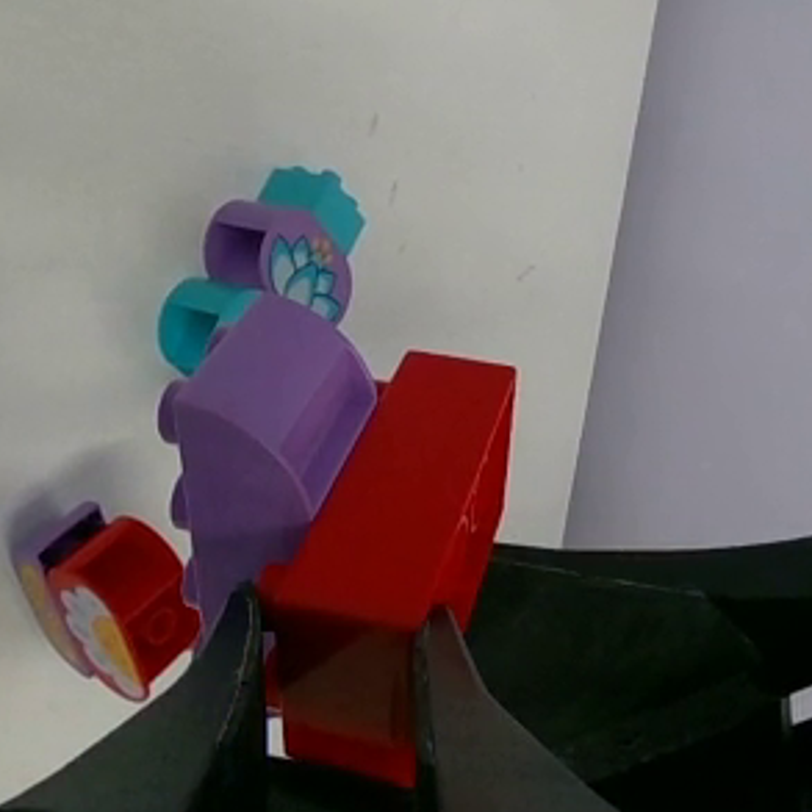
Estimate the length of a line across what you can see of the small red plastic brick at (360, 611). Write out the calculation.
Real span ~ 6.7 cm
Edges: (311, 760), (445, 358)
Apparent span = sqrt((445 - 311)**2 + (760 - 358)**2) = 424 px
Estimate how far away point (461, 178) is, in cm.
56.8
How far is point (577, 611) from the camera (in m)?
0.19
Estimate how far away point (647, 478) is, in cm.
79.4
